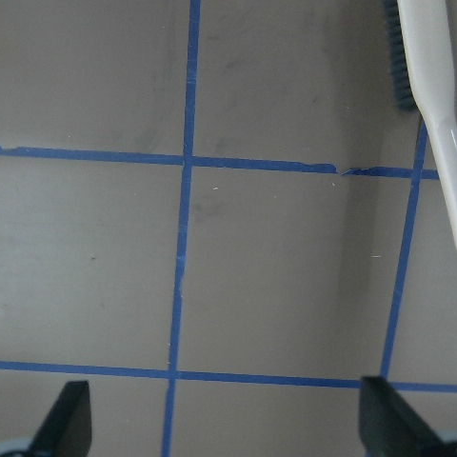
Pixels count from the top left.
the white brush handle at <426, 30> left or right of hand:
Right.
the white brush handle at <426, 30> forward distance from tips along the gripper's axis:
196 mm.
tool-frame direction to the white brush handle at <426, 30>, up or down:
Up.
